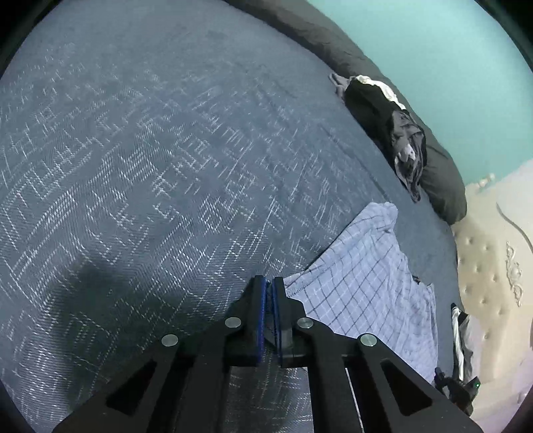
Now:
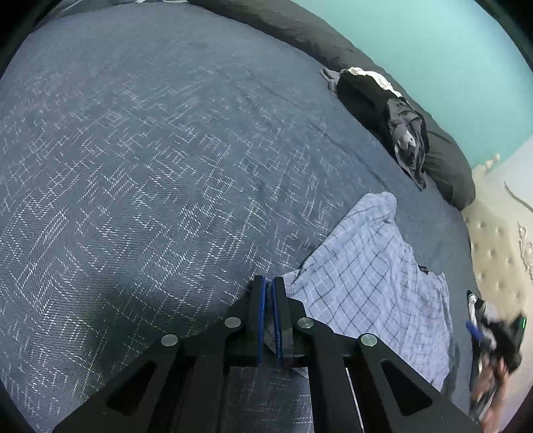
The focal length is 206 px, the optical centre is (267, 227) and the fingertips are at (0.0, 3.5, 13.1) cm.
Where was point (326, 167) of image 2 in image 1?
[336, 172]
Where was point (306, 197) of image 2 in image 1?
[319, 200]
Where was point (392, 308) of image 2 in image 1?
[387, 313]
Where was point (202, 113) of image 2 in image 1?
[224, 104]
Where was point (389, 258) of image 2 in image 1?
[388, 266]
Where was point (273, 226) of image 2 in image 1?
[288, 227]
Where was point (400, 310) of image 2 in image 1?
[394, 316]
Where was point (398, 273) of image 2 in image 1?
[394, 281]
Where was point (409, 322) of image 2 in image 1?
[401, 327]
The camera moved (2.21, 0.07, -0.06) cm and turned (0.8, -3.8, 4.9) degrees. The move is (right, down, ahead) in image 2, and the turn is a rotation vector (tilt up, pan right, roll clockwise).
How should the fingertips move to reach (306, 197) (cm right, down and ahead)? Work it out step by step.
Same point in image 1: (319, 200)
Lens distortion: small
Without the rotation = (319, 200) rotated by (-0.8, 3.8, -4.9) degrees = (331, 197)
Parallax in x = 331 - 306 = 25 px
Pixels from centre = 331 - 267 = 64 px
Depth = (focal length * move right - pixels from centre * move ahead) / parallax = (206 * 2.21 - 64 * (-0.06)) / 25 = (455.26 - (-3.84)) / 25 = 459.1 / 25 = 18.4 cm
Right of the camera = (x - centre x) * depth / focal length = (306 - 267) * 18.4 / 206 = 3.5 cm
Down from the camera = (y - centre y) * depth / focal length = (197 - 227) * 18.4 / 206 = -2.7 cm
Offset = (right, down, depth) - fingertips = (3.5, -2.7, 18.4) - (0.0, 3.5, 13.1) = (3.5, -6.2, 5.3) cm
Between the fingers? no
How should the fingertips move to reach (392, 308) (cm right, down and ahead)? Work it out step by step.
Same point in image 1: (387, 313)
Lens distortion: too large to triangulate
Depth by eye: about 18.0 cm
Right of the camera: about 13.5 cm
Down from the camera: about 8.8 cm
Offset = (right, down, depth) - fingertips = (13.5, 8.8, 18.0) - (0.0, 3.5, 13.1) = (13.5, 5.3, 4.9) cm
Between the fingers? no
